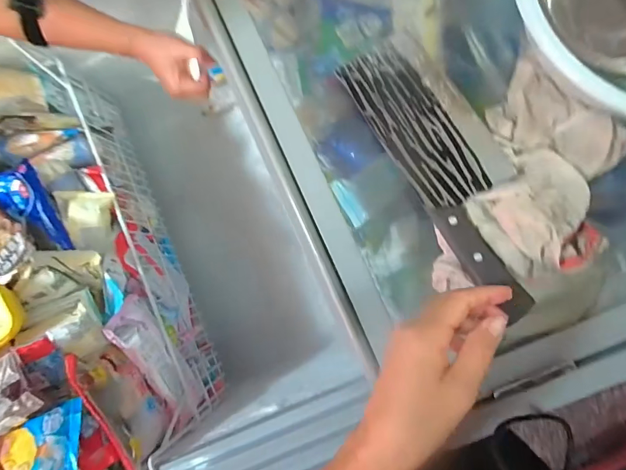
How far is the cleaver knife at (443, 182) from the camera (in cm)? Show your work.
Edges: (369, 51), (534, 303)
Real span parallel to the image plane: about 29.1 cm
Apparent span = sqrt((534 - 369)^2 + (303 - 51)^2) = 301 px
Focal length: about 400 px
Distance from the camera = focal length * real span / apparent span = 400 * 29.1 / 301 = 38.7 cm
